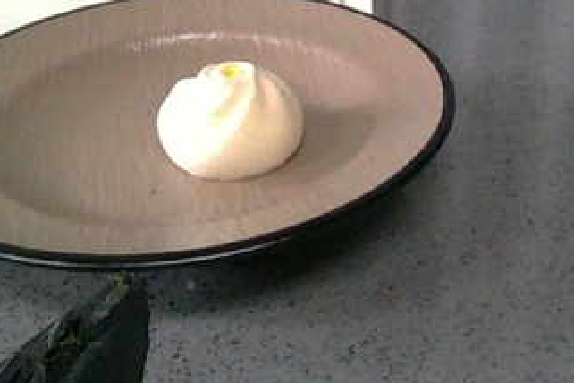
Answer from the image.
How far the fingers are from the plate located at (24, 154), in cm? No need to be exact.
24
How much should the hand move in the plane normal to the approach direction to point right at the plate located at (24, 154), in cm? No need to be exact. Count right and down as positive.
(-15, 8)
